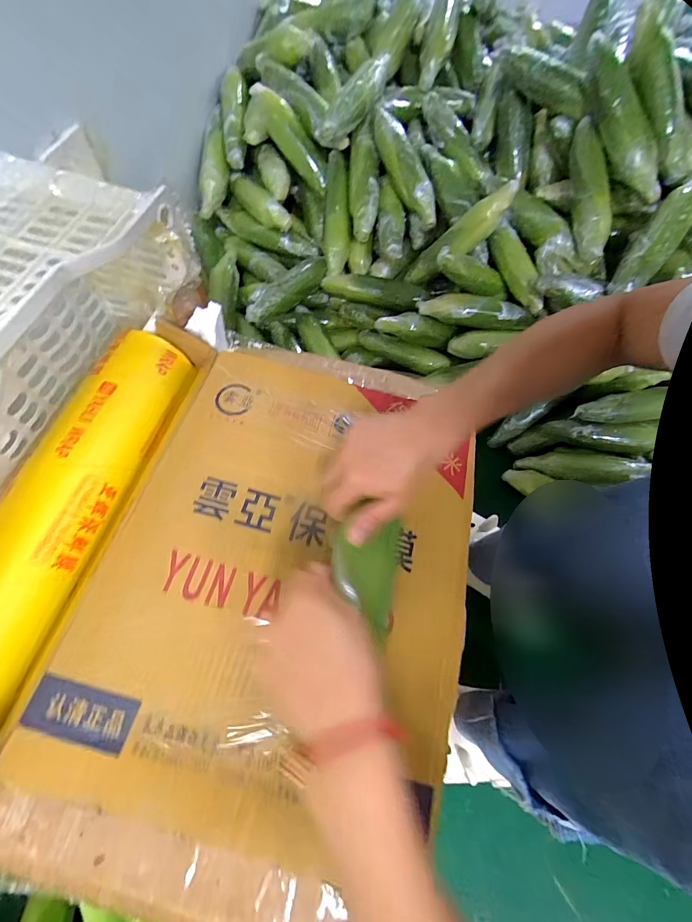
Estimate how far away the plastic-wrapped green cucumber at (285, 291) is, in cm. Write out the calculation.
Edges: (245, 318), (326, 264)
Real size ≈ 18.7 cm
Size in the image = √((326 - 245)² + (318 - 264)²) = 97 px
Focal length ≈ 370 px
Distance = focal length · real size / size in the image = 370 · 18.7 / 97 = 71.3 cm
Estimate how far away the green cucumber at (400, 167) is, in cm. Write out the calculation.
Edges: (375, 107), (433, 227)
Real size ≈ 25.0 cm
Size in the image = √((433 - 375)² + (227 - 107)²) = 133 px
Distance = focal length · real size / size in the image = 370 · 25.0 / 133 = 69.5 cm
